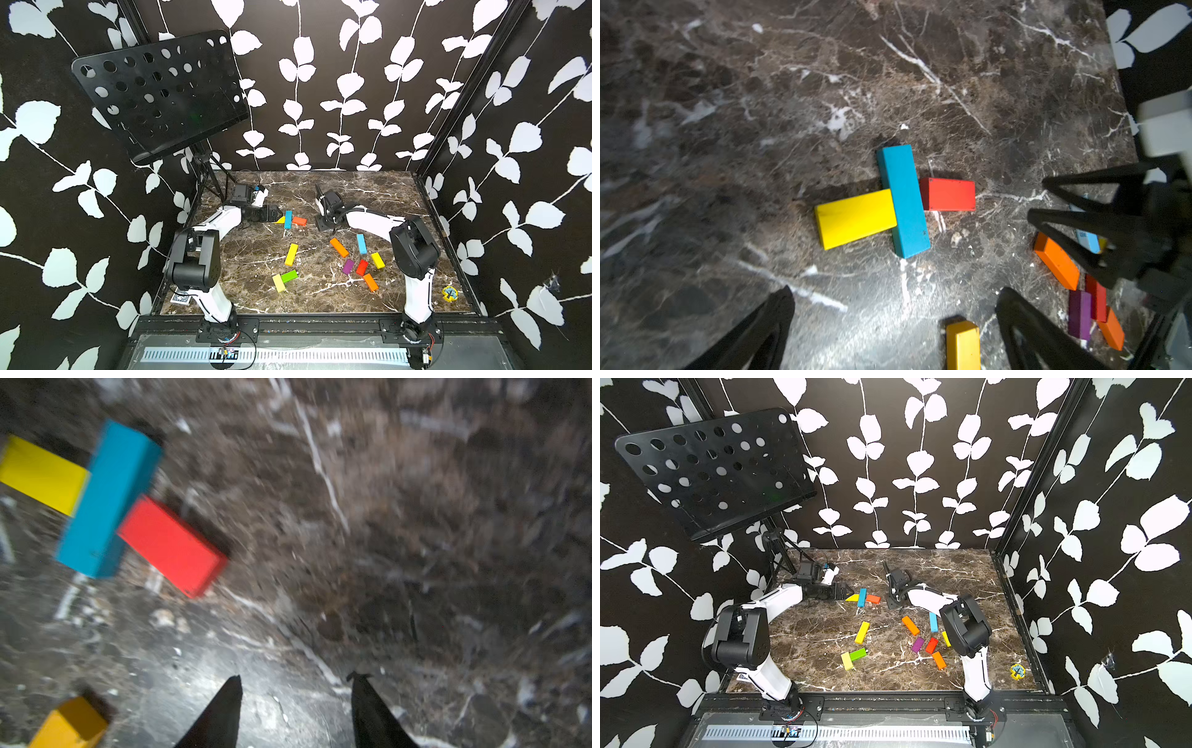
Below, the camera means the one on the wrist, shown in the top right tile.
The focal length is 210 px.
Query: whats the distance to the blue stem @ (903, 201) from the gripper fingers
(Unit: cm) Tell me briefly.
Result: 9.1 centimetres from the fingertips.
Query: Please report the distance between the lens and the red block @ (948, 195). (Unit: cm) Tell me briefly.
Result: Close to 20.2 centimetres.
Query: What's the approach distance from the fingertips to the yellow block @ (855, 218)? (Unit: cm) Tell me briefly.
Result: 6.7 centimetres from the fingertips.
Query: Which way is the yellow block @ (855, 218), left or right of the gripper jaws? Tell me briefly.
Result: Left!
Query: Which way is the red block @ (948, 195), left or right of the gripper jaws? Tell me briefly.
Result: I'd say right.
